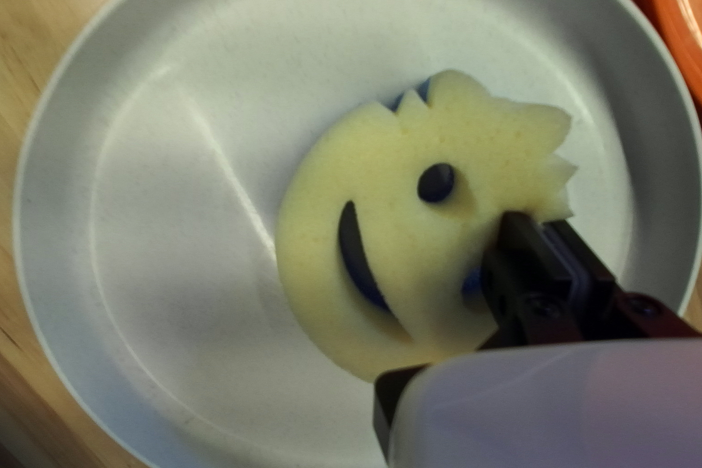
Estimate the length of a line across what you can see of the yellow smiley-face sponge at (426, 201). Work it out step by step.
True size ≈ 10.3 cm
Edges: (326, 354), (496, 97)
Apparent size = √((496 − 326)² + (354 − 97)²) = 308 px
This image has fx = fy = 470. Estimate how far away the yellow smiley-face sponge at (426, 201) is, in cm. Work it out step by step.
Distance from the camera = focal length × true size / apparent size = 470 × 10.3 / 308 = 15.7 cm
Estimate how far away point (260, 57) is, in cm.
16.9
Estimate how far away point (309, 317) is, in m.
0.166
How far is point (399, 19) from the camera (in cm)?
16.5
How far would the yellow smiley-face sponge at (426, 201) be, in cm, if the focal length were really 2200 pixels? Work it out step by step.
Distance from the camera = focal length × true size / apparent size = 2200 × 10.3 / 308 = 73.6 cm
